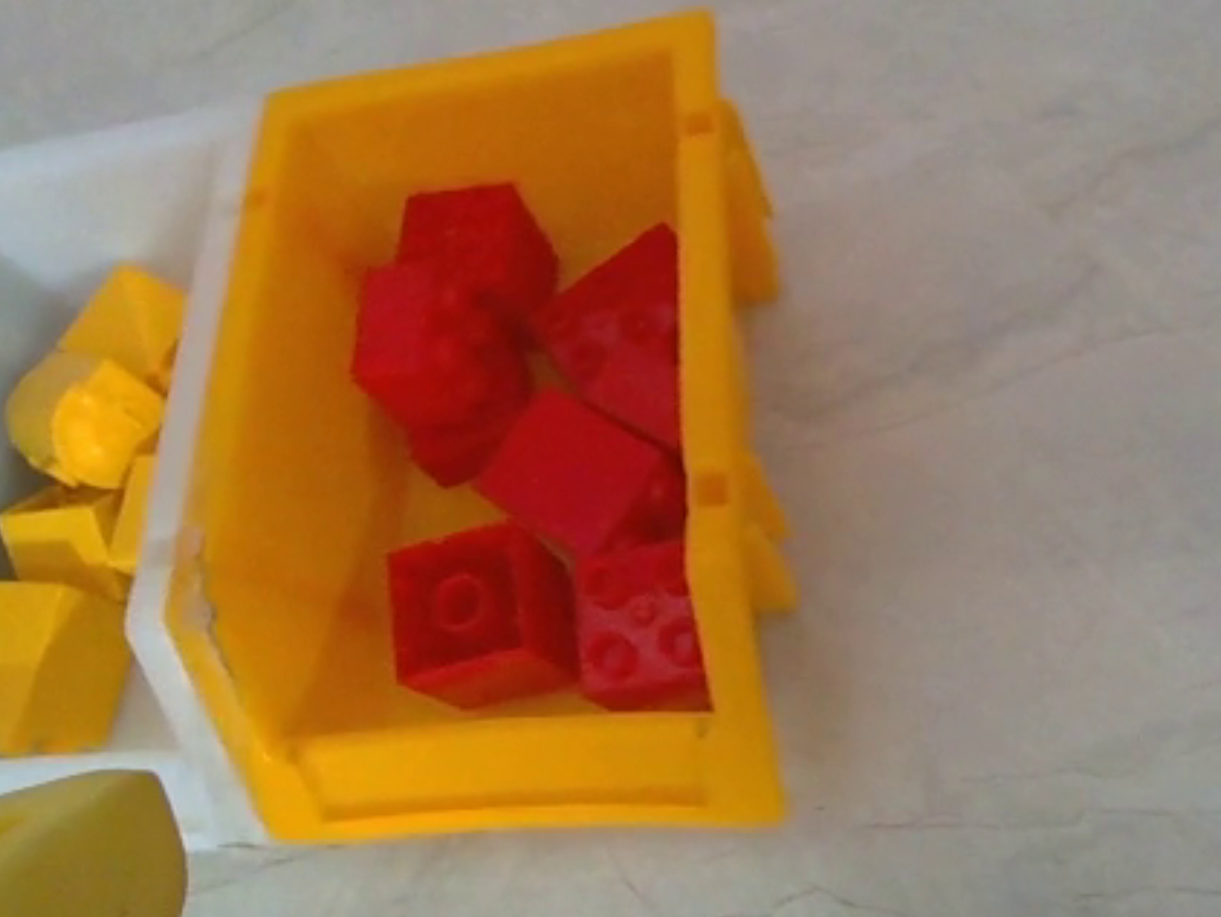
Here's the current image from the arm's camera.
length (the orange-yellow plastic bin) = 7.2 inches.
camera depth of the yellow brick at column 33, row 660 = 11.5 inches.
